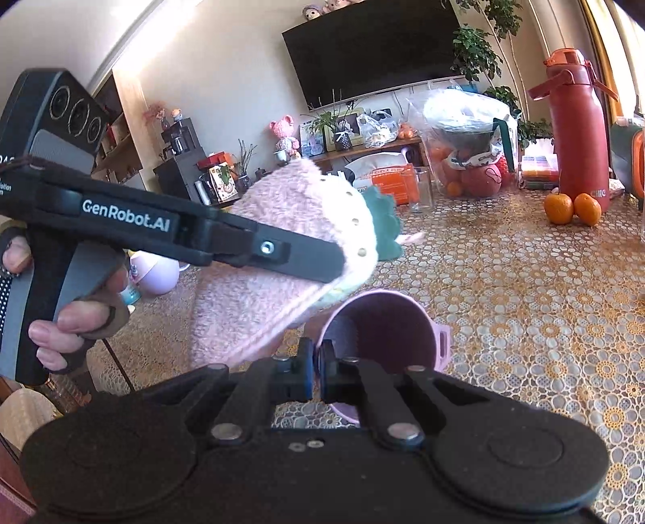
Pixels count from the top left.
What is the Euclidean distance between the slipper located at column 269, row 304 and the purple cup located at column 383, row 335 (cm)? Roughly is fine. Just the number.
6
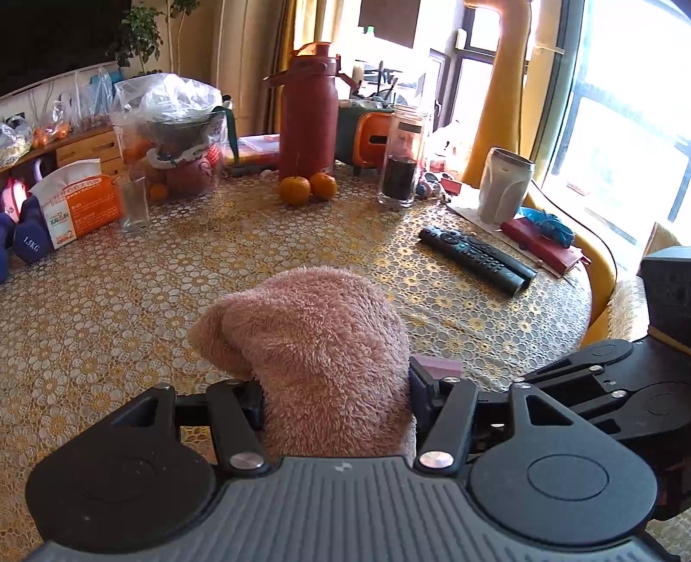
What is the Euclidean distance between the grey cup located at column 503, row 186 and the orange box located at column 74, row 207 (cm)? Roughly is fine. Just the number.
68
